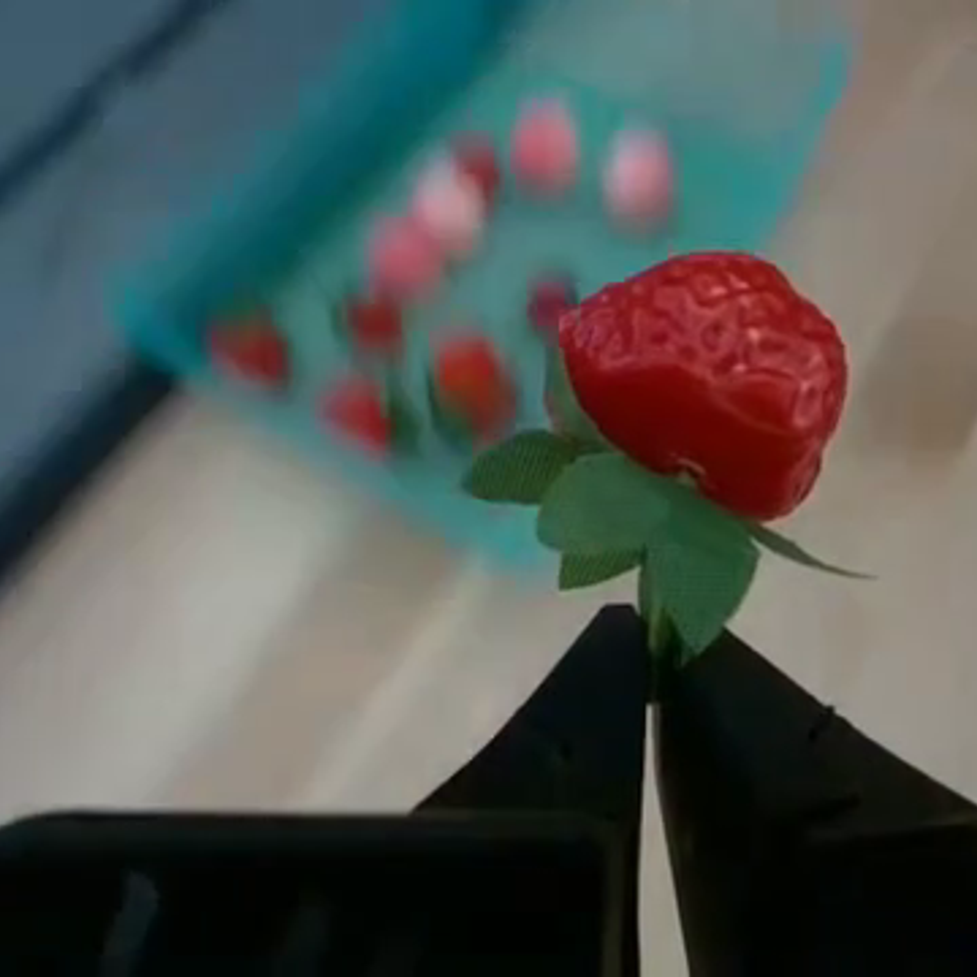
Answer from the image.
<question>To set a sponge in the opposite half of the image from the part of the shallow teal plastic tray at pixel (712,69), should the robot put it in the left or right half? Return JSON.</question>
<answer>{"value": "left"}</answer>
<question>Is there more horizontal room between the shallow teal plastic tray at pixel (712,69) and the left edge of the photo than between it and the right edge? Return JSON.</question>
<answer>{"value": "yes"}</answer>
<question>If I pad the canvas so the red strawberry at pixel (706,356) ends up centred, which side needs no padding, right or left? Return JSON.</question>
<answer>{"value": "left"}</answer>
